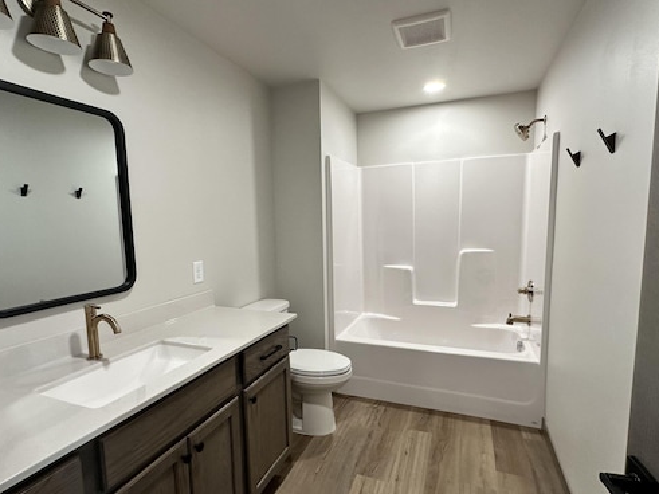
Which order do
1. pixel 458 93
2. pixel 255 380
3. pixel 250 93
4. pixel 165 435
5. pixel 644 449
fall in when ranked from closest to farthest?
pixel 644 449 → pixel 165 435 → pixel 255 380 → pixel 250 93 → pixel 458 93

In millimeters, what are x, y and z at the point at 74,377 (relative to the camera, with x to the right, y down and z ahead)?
(-878, 452, 1201)

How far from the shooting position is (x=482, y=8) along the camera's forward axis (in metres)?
1.81

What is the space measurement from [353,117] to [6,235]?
2.89m

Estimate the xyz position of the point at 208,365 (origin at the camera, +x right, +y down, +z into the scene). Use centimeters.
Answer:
(-44, 43, 128)

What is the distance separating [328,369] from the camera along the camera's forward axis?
218 cm

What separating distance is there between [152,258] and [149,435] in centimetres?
92

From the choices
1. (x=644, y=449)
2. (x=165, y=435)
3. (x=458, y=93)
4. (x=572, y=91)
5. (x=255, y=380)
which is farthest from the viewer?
(x=458, y=93)

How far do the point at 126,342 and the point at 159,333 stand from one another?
0.52 ft

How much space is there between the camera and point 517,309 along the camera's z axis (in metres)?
3.08

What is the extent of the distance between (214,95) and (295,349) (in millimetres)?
1785

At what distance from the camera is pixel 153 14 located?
178cm

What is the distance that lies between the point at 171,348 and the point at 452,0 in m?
2.06

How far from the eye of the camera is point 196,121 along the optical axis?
6.69 feet

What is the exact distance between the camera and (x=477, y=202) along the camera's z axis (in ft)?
10.3

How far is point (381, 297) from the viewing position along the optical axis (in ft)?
11.6

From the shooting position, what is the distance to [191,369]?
48.6 inches

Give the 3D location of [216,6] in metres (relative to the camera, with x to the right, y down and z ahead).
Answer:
(-0.55, -1.16, 1.75)

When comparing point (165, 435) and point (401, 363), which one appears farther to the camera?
point (401, 363)

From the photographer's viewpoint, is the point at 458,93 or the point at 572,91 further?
the point at 458,93

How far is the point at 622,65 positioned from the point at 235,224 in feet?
6.72

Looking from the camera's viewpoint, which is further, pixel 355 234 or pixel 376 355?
pixel 355 234

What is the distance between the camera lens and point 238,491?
1.49 meters
